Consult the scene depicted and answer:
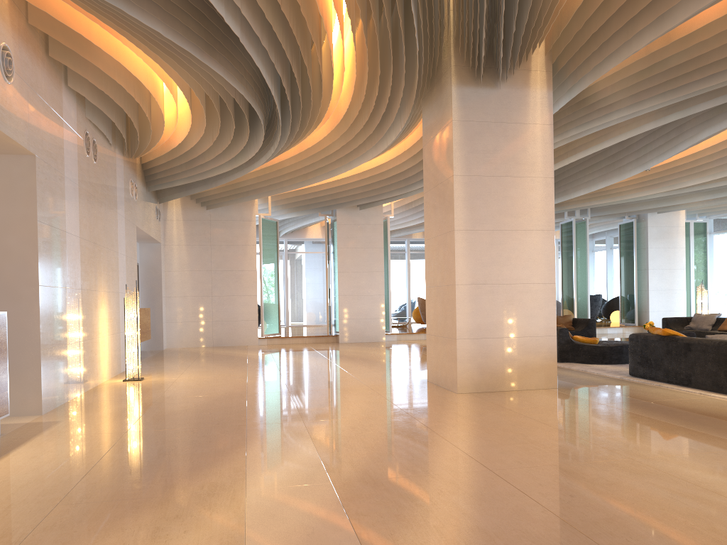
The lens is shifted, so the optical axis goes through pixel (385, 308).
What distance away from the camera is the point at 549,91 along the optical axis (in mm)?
7429

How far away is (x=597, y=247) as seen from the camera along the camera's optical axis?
26.1m

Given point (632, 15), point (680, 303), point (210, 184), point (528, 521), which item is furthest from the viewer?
point (680, 303)

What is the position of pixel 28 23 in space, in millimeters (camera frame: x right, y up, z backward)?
(-3488, 2790, -6160)

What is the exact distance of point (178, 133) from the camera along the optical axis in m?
11.1

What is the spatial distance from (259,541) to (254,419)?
3105mm

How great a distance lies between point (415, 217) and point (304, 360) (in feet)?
28.8

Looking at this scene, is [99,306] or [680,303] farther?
[680,303]

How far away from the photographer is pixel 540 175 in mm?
7415

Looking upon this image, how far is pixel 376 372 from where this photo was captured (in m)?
9.50

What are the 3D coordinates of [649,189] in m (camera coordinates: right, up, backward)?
(6.23, 2.80, -14.83)

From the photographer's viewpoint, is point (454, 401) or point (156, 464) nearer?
point (156, 464)

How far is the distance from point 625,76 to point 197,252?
1140 cm

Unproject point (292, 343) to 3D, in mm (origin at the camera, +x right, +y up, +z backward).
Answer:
(-2443, -925, -16640)

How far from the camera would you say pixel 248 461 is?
429 cm

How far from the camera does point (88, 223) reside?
8.32 metres

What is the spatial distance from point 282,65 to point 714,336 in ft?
19.0

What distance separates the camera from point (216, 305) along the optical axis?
16.2 metres

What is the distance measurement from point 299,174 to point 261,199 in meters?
4.86

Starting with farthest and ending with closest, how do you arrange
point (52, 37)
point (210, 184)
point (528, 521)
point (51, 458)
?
point (210, 184)
point (52, 37)
point (51, 458)
point (528, 521)

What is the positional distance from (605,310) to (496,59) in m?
17.5

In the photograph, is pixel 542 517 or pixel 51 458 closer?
pixel 542 517

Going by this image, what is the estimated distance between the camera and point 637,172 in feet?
40.7
